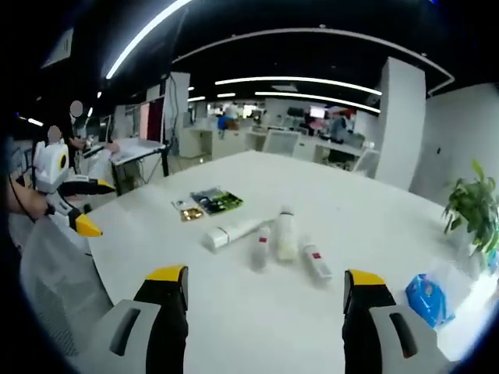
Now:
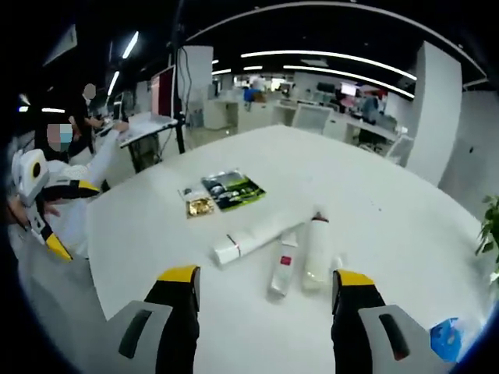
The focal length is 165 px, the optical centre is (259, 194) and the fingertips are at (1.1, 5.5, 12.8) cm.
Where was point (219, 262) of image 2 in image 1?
[213, 247]
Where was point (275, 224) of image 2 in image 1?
[253, 219]
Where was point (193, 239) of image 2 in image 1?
[188, 235]
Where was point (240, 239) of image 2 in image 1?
[228, 229]
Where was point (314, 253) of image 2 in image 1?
[285, 235]
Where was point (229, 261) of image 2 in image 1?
[220, 246]
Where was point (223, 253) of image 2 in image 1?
[216, 240]
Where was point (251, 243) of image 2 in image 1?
[235, 233]
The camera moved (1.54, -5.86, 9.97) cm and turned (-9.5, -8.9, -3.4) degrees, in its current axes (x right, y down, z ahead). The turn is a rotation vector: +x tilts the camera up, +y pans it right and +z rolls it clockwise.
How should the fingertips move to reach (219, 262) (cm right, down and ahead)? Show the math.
Same point in image 1: (213, 247)
Lens distortion: small
Corrected for the turn = (213, 247) rotated by (9.5, 8.9, 3.4) degrees = (239, 215)
Parallax in y = 215 - 262 = -47 px
Pixels from centre = 215 - 194 = 21 px
Depth = (focal length · move down - pixels from centre · move ahead) / parallax = (165 · (-5.86) - 21 · 9.97) / (-47) = (-966.9 - 209.37) / (-47) = -1176.27 / (-47) = 25.0 cm
Right of the camera ≈ -6.6 cm
Down from the camera ≈ 11.3 cm
From the fingertips = (right, down, depth) - fingertips = (-6.6, 11.3, 25.0) - (1.1, 5.5, 12.8) = (-7.7, 5.8, 12.2) cm
Between the fingers? no
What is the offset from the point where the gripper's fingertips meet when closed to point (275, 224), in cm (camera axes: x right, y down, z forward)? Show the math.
Same point in image 1: (253, 219)
Lens distortion: small
Corrected for the turn = (253, 219) rotated by (9.5, 8.9, 3.4) degrees = (278, 192)
Parallax in y = 192 - 224 = -32 px
Pixels from centre = 192 - 194 = -2 px
Depth = (focal length · move down - pixels from centre · move ahead) / parallax = (165 · (-5.86) - (-2) · 9.97) / (-32) = (-966.9 - (-19.94)) / (-32) = -946.96 / (-32) = 29.6 cm
Right of the camera = (x - centre x) · depth / focal length = (275 - 259) · 29.6 / 165 = 2.9 cm
Down from the camera = (y - centre y) · depth / focal length = (224 - 194) · 29.6 / 165 = 5.4 cm
From the fingertips = (right, down, depth) - fingertips = (2.9, 5.4, 29.6) - (1.1, 5.5, 12.8) = (1.8, -0.1, 16.8) cm
Between the fingers? no
